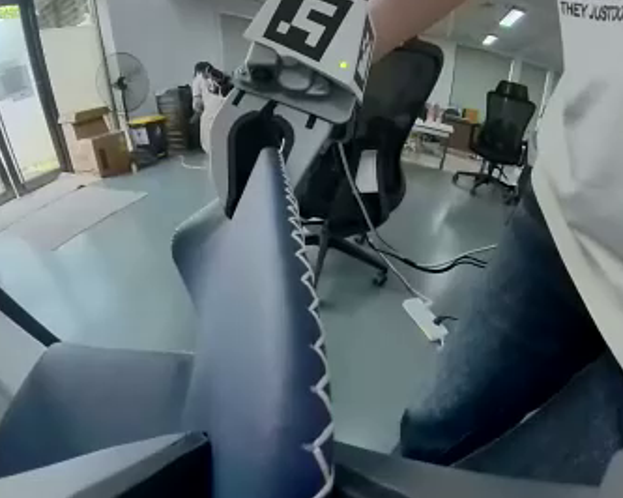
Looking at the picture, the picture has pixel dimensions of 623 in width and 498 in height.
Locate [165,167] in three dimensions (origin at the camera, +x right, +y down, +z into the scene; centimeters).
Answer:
(-176.7, -108.4, 320.1)

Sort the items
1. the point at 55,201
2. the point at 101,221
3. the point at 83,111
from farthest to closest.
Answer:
1. the point at 83,111
2. the point at 55,201
3. the point at 101,221

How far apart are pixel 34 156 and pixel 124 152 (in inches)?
50.92

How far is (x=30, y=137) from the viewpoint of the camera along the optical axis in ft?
7.979

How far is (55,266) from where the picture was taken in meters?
1.327

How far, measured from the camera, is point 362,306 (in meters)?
1.322

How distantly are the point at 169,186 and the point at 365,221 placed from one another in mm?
2217

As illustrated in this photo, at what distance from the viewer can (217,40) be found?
15.763 ft

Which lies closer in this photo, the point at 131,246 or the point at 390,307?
the point at 390,307

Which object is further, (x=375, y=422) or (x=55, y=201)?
(x=55, y=201)

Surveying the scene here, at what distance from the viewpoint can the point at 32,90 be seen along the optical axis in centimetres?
229.4

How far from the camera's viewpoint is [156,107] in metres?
3.892

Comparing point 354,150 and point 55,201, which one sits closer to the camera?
point 354,150

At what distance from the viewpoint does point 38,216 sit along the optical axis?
1.944 metres

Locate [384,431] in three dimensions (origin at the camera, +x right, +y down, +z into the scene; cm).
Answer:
(26.3, 56.9, 81.4)

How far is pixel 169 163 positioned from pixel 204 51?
2.859 metres

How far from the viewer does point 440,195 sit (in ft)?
9.486

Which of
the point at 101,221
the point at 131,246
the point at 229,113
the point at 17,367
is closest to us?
the point at 229,113

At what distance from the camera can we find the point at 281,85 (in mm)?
198

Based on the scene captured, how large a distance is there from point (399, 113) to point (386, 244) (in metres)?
0.941

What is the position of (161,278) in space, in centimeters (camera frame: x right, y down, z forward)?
(-78.8, 14.2, 134.9)

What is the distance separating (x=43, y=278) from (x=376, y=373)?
1910 millimetres

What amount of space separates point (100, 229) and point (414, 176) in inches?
128.23
